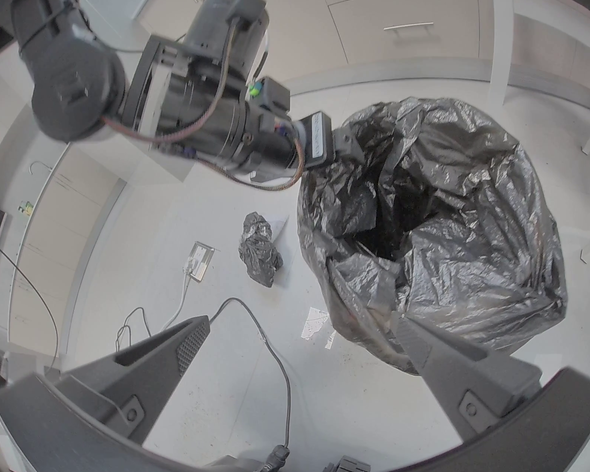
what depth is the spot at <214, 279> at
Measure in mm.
It's 542 mm away.
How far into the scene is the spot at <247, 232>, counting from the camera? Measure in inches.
17.4 in from the camera.
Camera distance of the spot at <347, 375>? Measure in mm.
Somewhere near 310 mm.
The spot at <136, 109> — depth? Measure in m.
The depth is 0.073 m.
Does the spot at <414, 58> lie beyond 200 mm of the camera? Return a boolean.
True
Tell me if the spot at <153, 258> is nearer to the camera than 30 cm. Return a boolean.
False
